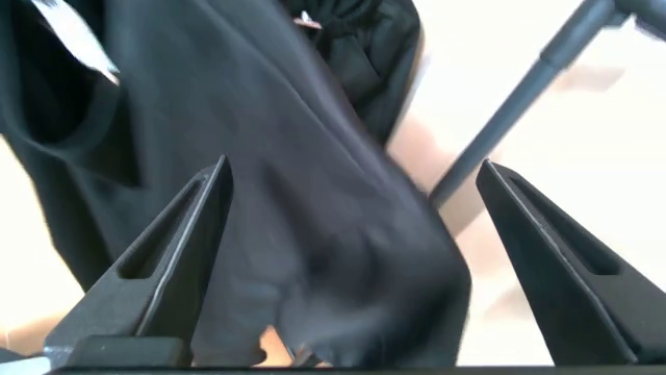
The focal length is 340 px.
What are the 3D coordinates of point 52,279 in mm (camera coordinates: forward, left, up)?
(977, 811, -271)

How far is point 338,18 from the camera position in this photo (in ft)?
1.697

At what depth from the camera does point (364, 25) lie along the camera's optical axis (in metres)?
0.535

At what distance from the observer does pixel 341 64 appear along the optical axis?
56.0 cm

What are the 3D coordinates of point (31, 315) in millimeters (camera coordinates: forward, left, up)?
(914, 815, -351)

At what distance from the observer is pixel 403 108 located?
591 mm

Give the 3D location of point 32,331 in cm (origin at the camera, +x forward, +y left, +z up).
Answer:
(89.3, 79.3, -38.8)

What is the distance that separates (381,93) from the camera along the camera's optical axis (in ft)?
1.929

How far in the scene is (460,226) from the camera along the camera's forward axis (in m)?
0.525

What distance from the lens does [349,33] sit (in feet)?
1.761

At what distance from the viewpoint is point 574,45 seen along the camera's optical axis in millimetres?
214

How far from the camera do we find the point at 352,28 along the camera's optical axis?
0.532m
